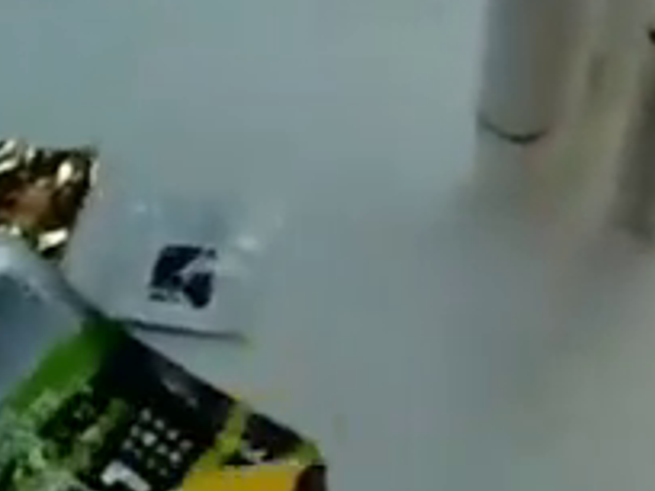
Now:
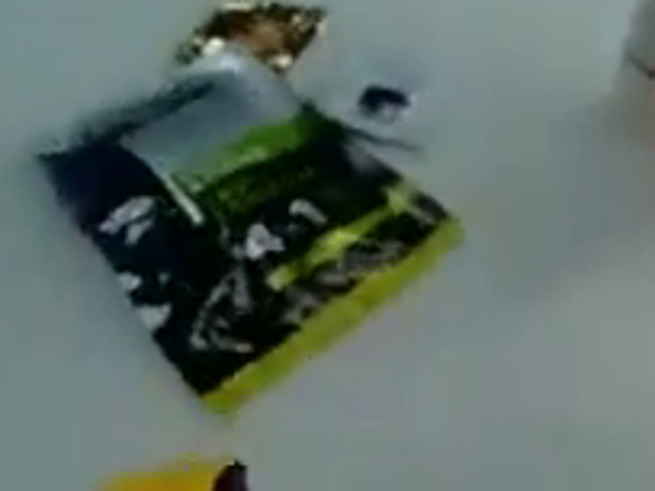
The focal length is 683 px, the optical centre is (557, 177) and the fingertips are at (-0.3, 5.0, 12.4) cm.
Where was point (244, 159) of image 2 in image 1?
[37, 412]
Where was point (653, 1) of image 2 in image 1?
[504, 41]
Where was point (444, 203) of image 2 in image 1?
[287, 422]
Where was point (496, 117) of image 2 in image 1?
[337, 247]
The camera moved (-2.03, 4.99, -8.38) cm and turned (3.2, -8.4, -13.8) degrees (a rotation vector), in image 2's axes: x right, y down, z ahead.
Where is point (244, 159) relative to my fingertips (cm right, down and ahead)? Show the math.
Same point in image 1: (37, 412)
Lens distortion: too large to triangulate
Estimated depth ≈ 25.2 cm
Right of the camera ≈ -12.5 cm
Down from the camera ≈ -0.7 cm
Offset = (right, down, depth) - fingertips = (-12.5, -0.7, 25.2) - (-0.3, 5.0, 12.4) = (-12.2, -5.7, 12.8) cm
Would closing now pinch that exact spot? no
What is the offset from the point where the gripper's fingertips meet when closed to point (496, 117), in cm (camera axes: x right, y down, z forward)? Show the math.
Same point in image 1: (337, 247)
Lens distortion: small
Corrected for the turn = (337, 247) rotated by (-3.2, 8.4, 13.8) degrees = (427, 241)
Disparity in y = 241 - 117 = 124 px
Pixels from centre = 241 - 177 = 64 px
Depth = (focal length * move down - pixels from centre * move ahead) / disparity = (683 * 4.99 - 64 * (-8.38)) / 124 = (3408.17 - (-536.32)) / 124 = 3944.49 / 124 = 31.8 cm
Right of the camera = (x - centre x) * depth / focal length = (496 - 557) * 31.8 / 683 = -2.8 cm
Down from the camera = (y - centre y) * depth / focal length = (117 - 177) * 31.8 / 683 = -2.8 cm
Offset = (right, down, depth) - fingertips = (-2.8, -2.8, 31.8) - (-0.3, 5.0, 12.4) = (-2.5, -7.8, 19.4) cm
Would closing now pinch that exact spot? no
